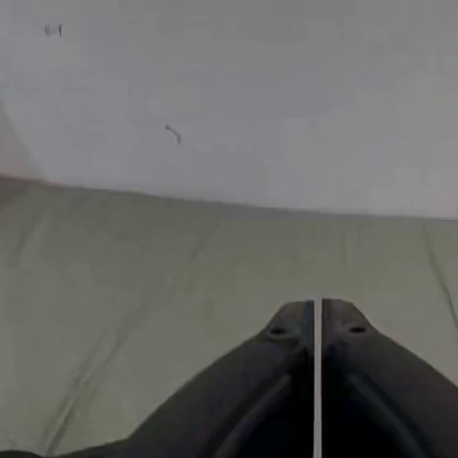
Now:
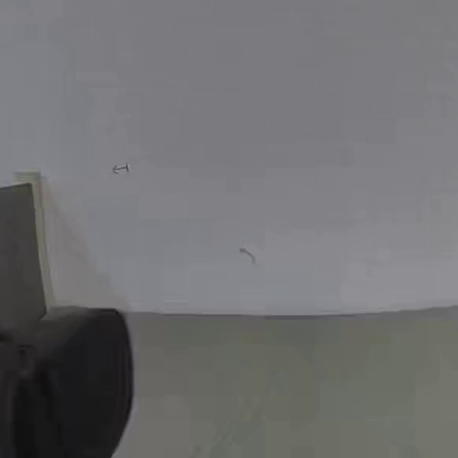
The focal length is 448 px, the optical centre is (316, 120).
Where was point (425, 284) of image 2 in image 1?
[348, 190]
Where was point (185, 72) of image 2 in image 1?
out of view
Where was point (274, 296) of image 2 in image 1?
[195, 181]
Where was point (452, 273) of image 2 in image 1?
[377, 183]
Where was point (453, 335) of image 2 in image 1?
[372, 244]
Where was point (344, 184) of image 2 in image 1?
[283, 74]
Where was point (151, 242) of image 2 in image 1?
[75, 111]
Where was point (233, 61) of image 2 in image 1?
out of view
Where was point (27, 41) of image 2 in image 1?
out of view
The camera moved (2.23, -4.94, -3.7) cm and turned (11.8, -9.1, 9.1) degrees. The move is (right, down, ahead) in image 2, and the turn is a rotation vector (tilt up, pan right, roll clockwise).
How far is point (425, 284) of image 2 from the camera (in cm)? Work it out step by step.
Same point in image 1: (348, 190)
Lens distortion: too large to triangulate
Estimated depth ≈ 110.5 cm
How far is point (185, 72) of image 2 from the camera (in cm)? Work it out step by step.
Same point in image 1: out of view, so can't triangulate
Estimated depth ≈ 111.7 cm
